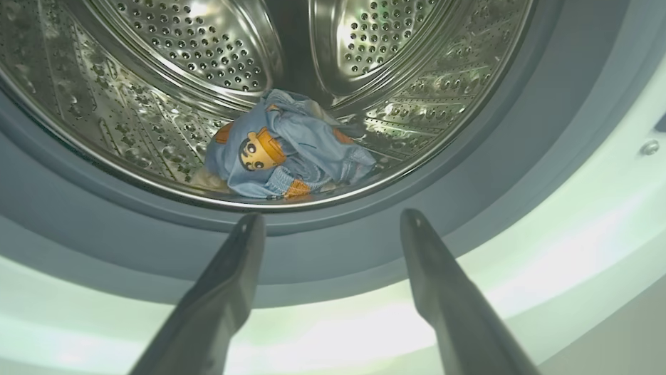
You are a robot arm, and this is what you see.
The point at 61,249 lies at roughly 0.178 m from the camera.
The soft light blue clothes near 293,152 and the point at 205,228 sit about 0.090 m from each other.
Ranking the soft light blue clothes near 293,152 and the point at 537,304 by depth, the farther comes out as the soft light blue clothes near 293,152.
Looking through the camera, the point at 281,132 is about 0.280 m away.
